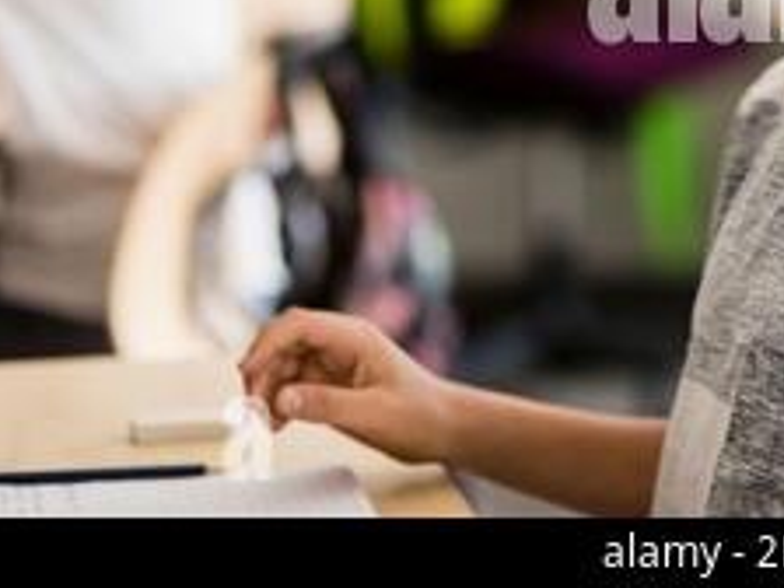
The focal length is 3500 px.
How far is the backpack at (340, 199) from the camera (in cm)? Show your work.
Opposite edges: (280, 43), (448, 369)
True span ≈ 29.8 cm
Apparent span = √((448 − 280)² + (369 − 43)²) = 367 px
Depth = focal length × true span ÷ apparent span = 3500 × 29.8 ÷ 367 = 284.2 cm
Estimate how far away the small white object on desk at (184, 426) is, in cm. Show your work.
Opposite edges: (126, 433), (229, 426)
True span ≈ 4.9 cm
Apparent span = √((229 − 126)² + (433 − 426)²) = 103 px
Depth = focal length × true span ÷ apparent span = 3500 × 4.9 ÷ 103 = 166.5 cm
